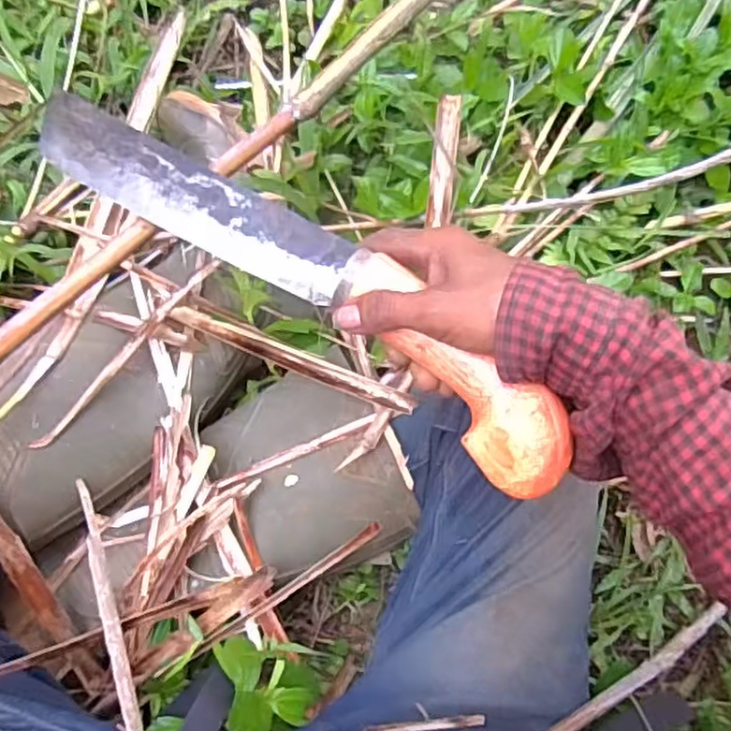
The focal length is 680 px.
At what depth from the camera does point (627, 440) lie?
31.9 centimetres

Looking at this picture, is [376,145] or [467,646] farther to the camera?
[376,145]

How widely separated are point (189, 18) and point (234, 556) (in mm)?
562

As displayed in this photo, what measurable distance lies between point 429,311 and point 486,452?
0.258ft

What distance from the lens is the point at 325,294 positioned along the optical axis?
15.23 inches

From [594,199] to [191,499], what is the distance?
1.329ft

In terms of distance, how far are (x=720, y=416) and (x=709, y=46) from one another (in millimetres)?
490

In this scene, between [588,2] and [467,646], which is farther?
[588,2]

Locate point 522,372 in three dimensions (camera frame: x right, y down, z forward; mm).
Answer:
(75, 4, 321)

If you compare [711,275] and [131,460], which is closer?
[131,460]

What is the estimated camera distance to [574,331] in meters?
0.303

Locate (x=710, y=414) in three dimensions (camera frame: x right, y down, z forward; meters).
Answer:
(0.153, 0.022, 0.298)

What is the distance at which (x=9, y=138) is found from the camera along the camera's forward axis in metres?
0.616

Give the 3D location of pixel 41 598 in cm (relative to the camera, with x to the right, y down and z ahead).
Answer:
(-23.1, 16.6, 48.4)

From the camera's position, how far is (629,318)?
0.303m

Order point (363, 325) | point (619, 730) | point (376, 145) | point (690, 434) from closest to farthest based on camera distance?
point (690, 434) → point (363, 325) → point (619, 730) → point (376, 145)

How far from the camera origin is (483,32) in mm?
667

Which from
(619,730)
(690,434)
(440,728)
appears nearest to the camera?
(690,434)

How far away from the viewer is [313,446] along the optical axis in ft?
1.653

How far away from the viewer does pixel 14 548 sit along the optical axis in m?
0.458

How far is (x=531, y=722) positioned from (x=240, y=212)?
36.0 centimetres

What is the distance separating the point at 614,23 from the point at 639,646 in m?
0.593

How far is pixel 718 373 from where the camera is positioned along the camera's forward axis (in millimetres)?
293
